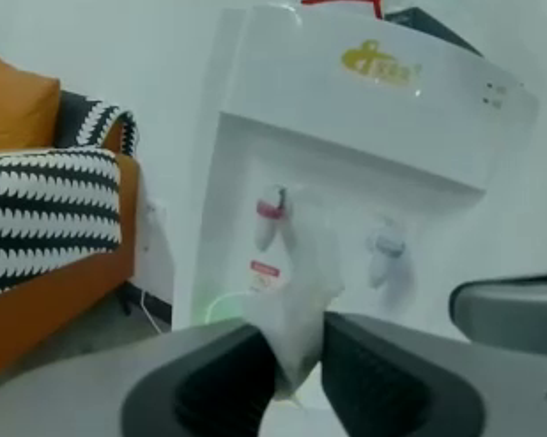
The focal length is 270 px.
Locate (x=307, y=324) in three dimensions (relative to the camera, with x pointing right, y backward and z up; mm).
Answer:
(12, -100, -41)

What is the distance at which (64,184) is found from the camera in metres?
0.448

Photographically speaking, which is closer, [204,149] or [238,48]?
[238,48]

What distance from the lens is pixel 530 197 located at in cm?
34.5

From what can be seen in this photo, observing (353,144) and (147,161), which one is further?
(147,161)

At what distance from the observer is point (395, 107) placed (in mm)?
183

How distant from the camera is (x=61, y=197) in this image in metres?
0.443

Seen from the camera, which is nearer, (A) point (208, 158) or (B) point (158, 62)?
(A) point (208, 158)

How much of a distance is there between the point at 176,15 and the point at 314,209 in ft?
1.966

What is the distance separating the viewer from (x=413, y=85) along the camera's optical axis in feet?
0.567

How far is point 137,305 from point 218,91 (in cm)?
83.9

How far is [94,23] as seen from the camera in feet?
1.933

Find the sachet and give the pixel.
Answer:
(296,315)

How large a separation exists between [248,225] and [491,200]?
0.806ft

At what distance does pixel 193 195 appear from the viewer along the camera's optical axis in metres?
0.265

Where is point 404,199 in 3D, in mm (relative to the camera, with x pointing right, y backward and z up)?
(126, -239, 17)

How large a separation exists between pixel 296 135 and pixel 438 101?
0.131 m

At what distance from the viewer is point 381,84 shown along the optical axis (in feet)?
0.588
